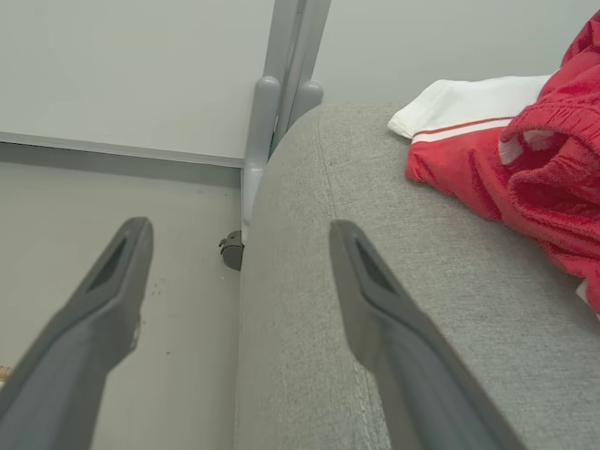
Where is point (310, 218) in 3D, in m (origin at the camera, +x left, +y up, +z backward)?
(-0.007, 0.005, -0.337)

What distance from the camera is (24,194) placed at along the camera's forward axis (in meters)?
0.698

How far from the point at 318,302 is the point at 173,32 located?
20.11 inches

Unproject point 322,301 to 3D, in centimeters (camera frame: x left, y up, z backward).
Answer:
(-1.3, -4.6, -27.9)

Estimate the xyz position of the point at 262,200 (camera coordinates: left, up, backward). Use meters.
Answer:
(0.038, 0.024, -0.448)

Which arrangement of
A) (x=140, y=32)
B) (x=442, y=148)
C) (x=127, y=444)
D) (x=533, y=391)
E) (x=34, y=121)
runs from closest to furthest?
(x=533, y=391) → (x=442, y=148) → (x=127, y=444) → (x=140, y=32) → (x=34, y=121)

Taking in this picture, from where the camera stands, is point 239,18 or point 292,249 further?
point 239,18

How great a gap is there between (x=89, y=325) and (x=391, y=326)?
5.3 cm

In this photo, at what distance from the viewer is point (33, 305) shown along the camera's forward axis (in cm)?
55.8

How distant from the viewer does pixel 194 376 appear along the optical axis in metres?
0.548

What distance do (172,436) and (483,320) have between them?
0.386 meters

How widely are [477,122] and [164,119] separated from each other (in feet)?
1.747

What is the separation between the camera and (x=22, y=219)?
0.659 meters

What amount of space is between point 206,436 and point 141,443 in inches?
2.80

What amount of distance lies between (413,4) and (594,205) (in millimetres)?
488

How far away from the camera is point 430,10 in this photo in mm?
647

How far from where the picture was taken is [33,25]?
1.915ft

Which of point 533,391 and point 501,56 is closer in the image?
point 533,391

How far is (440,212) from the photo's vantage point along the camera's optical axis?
0.305 meters

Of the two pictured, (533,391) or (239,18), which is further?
(239,18)

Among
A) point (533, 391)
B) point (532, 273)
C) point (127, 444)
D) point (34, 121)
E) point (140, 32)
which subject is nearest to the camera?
point (533, 391)

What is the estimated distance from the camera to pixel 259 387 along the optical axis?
0.306 metres

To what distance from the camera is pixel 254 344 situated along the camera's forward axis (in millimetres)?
341
